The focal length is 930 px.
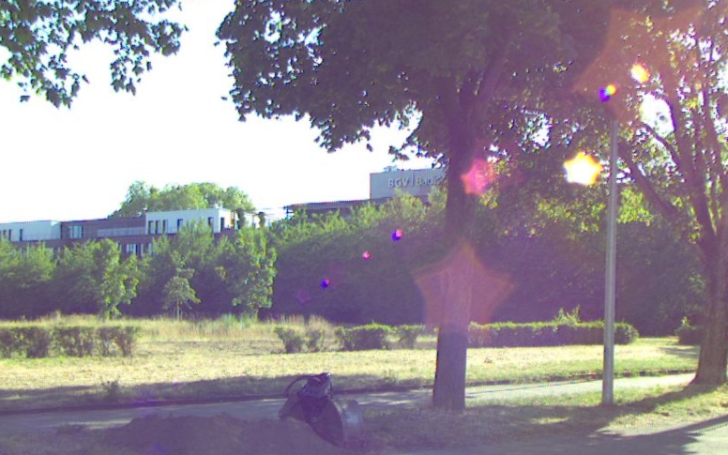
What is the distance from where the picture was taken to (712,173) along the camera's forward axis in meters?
20.7

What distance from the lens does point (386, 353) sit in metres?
24.9

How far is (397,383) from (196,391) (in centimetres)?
476

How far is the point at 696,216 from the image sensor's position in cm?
1980

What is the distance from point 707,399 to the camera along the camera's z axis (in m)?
17.4

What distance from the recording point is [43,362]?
17.8 m

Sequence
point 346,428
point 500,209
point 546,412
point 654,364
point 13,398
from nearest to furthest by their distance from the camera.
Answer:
point 346,428 < point 13,398 < point 546,412 < point 500,209 < point 654,364

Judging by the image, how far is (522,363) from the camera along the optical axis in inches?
897

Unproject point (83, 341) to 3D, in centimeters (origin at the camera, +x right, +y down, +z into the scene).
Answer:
(-646, 249, 2067)

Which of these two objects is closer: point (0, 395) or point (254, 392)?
point (0, 395)

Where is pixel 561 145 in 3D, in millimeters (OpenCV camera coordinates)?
(3855, -1523, 19606)

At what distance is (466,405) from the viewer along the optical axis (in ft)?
45.1

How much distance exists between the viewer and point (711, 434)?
1324cm

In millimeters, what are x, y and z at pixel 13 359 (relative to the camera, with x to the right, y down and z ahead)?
(-6979, 2509, 17715)

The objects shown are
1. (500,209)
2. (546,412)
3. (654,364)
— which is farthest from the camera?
(654,364)

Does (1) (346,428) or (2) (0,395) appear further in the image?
(2) (0,395)

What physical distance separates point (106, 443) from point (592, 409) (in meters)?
8.52

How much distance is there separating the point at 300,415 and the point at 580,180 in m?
9.93

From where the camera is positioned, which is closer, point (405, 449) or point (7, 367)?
point (405, 449)

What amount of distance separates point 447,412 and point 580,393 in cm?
481

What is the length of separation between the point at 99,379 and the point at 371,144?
5850mm

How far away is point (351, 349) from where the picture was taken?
25.4 meters

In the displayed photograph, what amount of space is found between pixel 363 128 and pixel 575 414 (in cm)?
557
